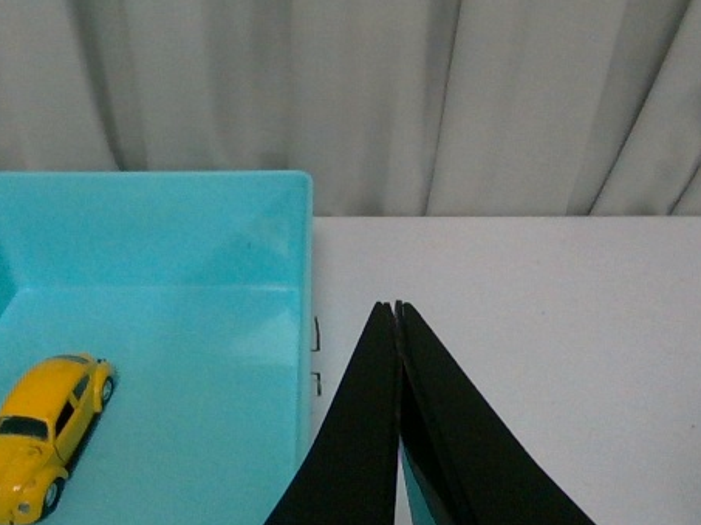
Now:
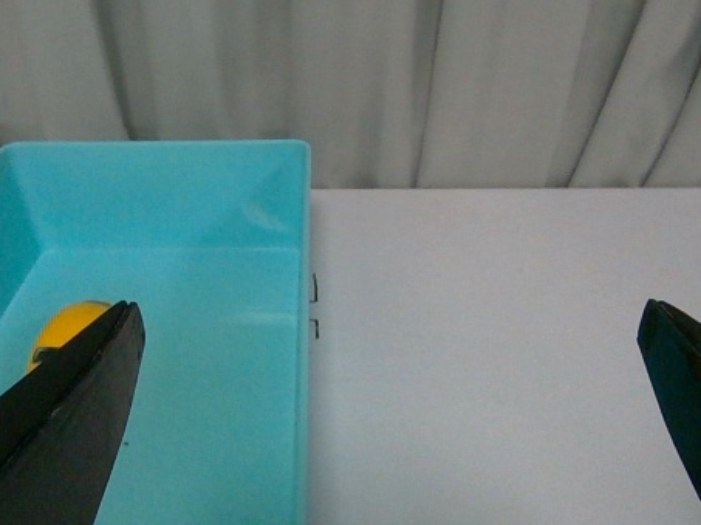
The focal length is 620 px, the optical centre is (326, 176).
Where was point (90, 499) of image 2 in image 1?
on the gripper
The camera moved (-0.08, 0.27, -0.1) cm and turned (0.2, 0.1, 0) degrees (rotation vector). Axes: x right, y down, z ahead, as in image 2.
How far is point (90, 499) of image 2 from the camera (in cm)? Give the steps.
Same point in image 1: it moves with the camera, so can't triangulate
Depth by eye ~ 8.4 cm
